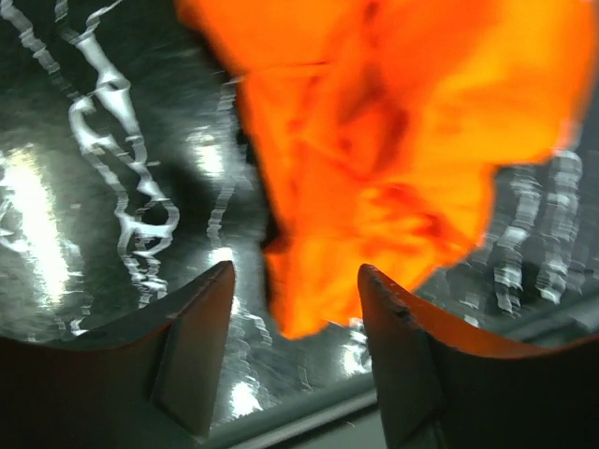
1. Depth order question: does the spot at pixel (314,425) come after the spot at pixel (99,159) going away from the camera? (yes/no)
yes
2. What distance is the spot at pixel (90,377) from the camera at?
about 0.049m
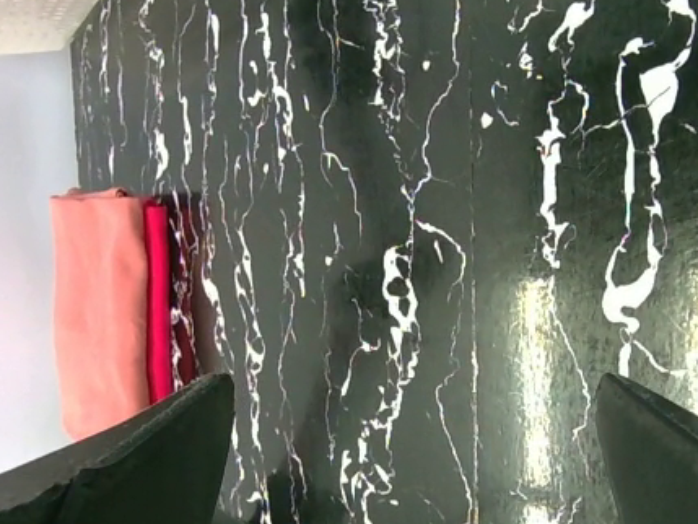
3. Depth order question: does the spot at pixel (471,104) come after the spot at pixel (570,389) going away from the camera? (yes/no)
yes
4. What distance is the spot at pixel (210,451) from the camera at?
about 0.134m
